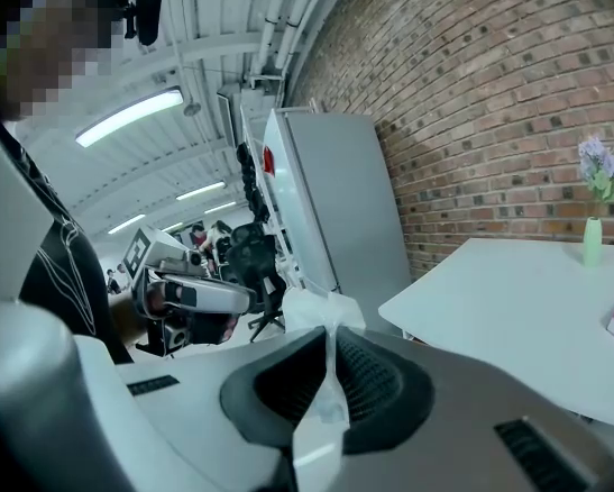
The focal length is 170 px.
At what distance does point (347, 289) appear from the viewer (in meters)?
0.83

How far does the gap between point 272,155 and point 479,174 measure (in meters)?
1.02

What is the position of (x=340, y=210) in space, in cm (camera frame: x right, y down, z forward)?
(16.1, -17.1, 79.3)

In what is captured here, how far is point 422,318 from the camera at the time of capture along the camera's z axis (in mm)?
337

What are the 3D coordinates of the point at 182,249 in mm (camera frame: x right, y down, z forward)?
(-171, 6, 210)

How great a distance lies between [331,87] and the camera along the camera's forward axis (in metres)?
1.09

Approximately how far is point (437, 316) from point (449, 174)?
686 millimetres

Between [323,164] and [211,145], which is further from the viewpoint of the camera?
[211,145]

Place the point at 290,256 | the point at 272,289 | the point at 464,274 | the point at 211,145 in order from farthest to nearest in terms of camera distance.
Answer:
1. the point at 211,145
2. the point at 272,289
3. the point at 290,256
4. the point at 464,274

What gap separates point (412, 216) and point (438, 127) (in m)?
0.52

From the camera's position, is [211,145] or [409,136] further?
[211,145]

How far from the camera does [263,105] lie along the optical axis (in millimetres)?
1854

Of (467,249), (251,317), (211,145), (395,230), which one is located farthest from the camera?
(211,145)

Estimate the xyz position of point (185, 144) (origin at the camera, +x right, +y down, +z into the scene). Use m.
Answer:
(-2.298, -1.841, 2.561)

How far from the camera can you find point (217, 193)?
389.2cm

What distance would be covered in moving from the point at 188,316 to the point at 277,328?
1.83 m

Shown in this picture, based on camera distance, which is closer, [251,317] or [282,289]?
[282,289]

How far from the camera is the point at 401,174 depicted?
868 mm

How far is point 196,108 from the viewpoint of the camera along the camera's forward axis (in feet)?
4.78

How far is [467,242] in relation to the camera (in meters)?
0.57

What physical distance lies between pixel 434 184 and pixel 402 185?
0.22 metres

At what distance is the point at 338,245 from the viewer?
31.52 inches

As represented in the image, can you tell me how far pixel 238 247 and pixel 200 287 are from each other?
1.42 metres
